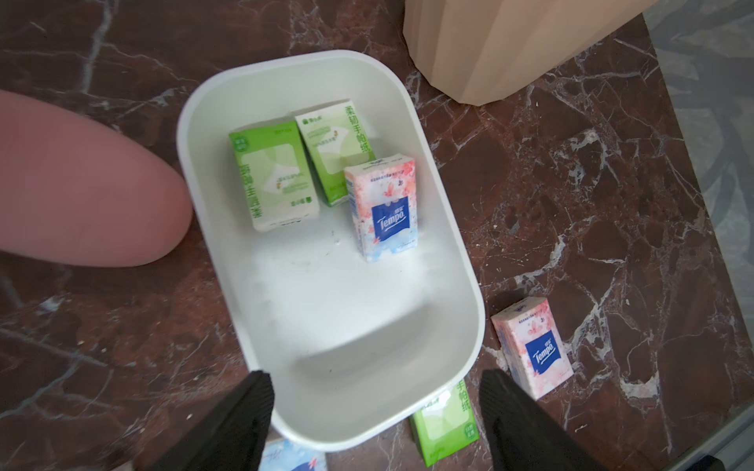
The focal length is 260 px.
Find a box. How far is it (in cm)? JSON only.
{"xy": [327, 310], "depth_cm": 23.3}
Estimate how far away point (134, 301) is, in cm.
20.2
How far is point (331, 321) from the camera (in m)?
0.233
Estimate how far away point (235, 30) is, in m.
0.245
